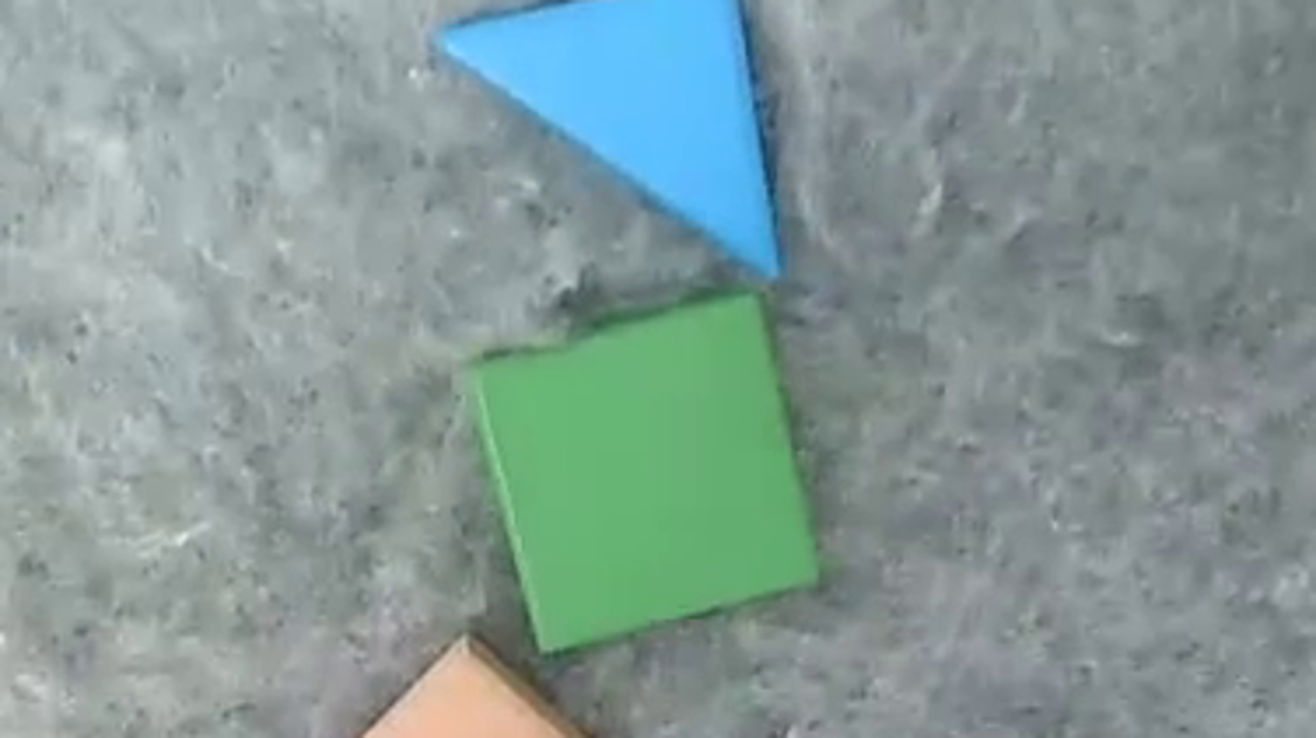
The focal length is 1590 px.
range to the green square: 19 centimeters.
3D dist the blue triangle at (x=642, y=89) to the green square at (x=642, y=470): 4 centimeters.
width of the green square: 4 centimeters.
